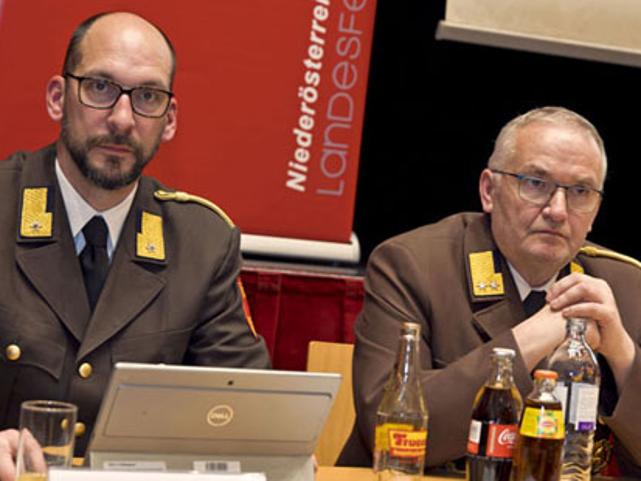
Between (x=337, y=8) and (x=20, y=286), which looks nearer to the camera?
(x=20, y=286)

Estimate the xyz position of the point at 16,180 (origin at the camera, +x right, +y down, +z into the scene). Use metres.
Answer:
(-0.60, -0.12, 2.11)

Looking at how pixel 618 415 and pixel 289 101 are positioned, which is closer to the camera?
pixel 618 415

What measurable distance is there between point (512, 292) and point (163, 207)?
0.75 metres

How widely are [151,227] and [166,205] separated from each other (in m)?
0.10

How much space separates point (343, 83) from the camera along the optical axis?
3.44 metres

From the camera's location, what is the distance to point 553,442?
143cm

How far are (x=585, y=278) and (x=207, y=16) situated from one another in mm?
1775

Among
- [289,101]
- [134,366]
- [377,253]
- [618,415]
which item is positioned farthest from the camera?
[289,101]

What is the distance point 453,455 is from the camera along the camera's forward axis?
1.90 meters

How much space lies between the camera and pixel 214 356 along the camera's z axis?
213 cm

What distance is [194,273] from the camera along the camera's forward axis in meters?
2.15

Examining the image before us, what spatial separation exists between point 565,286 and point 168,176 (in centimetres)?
164

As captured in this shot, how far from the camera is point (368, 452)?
2.06 metres

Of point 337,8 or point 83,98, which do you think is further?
point 337,8

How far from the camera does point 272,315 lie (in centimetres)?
334

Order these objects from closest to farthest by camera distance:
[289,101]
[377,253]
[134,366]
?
[134,366] < [377,253] < [289,101]

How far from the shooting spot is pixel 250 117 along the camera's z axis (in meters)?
3.34

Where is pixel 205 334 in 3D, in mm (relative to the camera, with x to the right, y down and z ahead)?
(-232, 189, 2143)

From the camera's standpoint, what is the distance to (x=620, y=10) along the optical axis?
3.82 m

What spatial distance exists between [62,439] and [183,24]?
2155 mm

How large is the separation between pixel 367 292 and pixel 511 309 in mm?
299

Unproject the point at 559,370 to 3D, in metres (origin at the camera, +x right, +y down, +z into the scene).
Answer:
(0.40, 0.22, 1.80)
